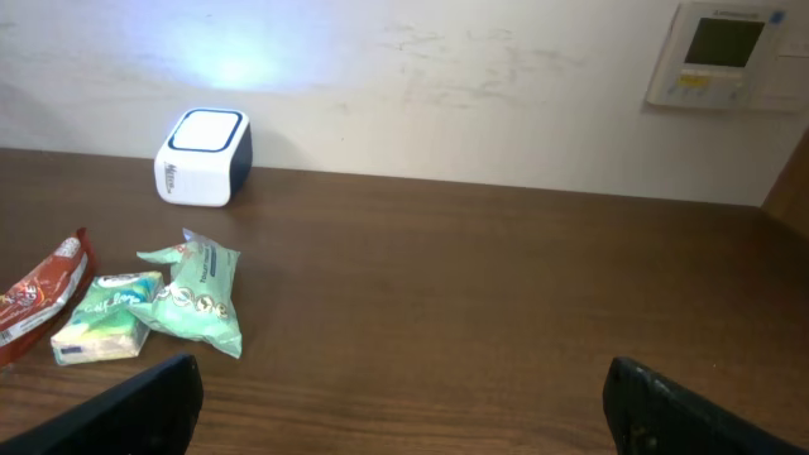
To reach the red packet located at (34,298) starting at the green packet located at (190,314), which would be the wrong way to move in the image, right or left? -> Right.
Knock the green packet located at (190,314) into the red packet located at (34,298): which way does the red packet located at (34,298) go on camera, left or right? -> Left.
